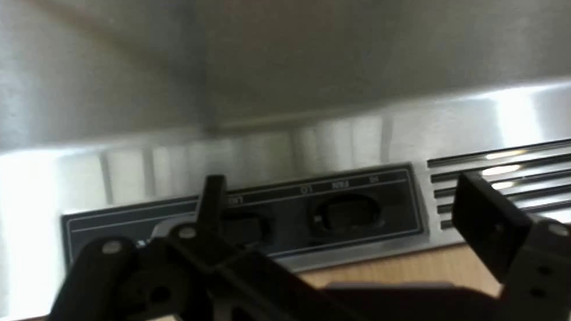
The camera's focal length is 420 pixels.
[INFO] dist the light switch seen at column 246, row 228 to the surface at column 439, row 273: 8 cm
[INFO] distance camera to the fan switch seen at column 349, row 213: 18 cm
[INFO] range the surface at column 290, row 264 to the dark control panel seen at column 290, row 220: 2 cm
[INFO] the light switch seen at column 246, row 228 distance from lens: 17 cm
